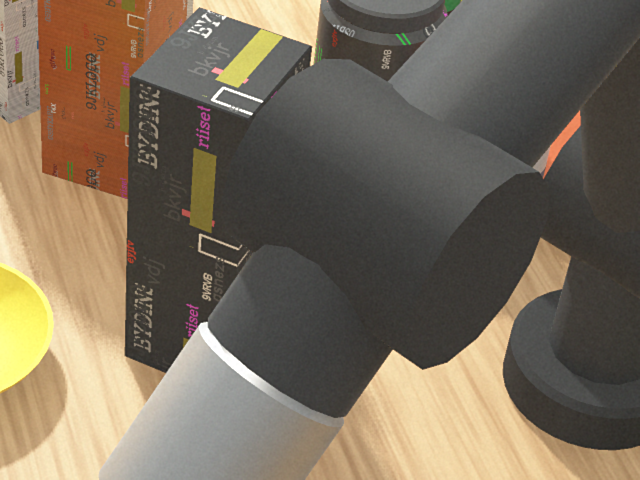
<question>For the log: distance between point (546, 289) and the box at (189, 172) (centimetres)? Return JSON.</question>
<answer>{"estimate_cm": 29.1}</answer>
<question>For the log: distance between point (581, 358) and point (6, 161) (centimetres)? Return JSON.</question>
<answer>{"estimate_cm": 40.3}</answer>
<question>For the log: distance between point (346, 313) and point (54, 181) (centimetres)? Return JSON.</question>
<answer>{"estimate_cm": 52.4}</answer>
<question>For the log: distance between point (64, 18) and point (173, 356) (centimetres)? Return JSON.</question>
<answer>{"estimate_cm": 21.6}</answer>
<question>Who's farther from the camera here, point (6, 161) or point (173, 356)? Return JSON.</question>
<answer>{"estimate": "point (6, 161)"}</answer>
<question>How far does the box at (189, 172) lie from the point of view of this shot (centimetres)? Return JSON.</question>
<answer>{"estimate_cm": 81.3}</answer>
<question>how much behind point (346, 313) is point (581, 358)
I need it in centimetres. Return JSON.</question>
<answer>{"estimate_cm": 34.3}</answer>
